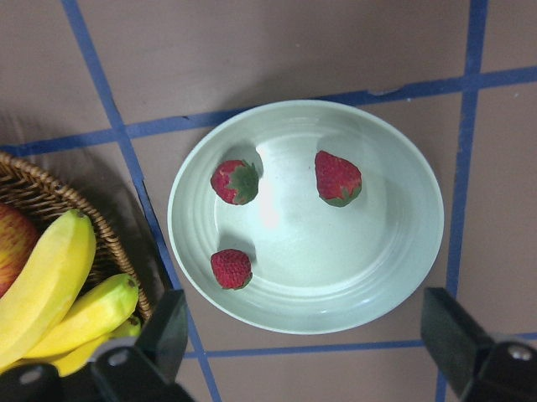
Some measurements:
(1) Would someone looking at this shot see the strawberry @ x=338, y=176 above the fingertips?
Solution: Yes.
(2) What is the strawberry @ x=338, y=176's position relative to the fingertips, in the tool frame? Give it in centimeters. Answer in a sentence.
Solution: That's 2.7 cm to the right, 3.4 cm up and 10.2 cm forward.
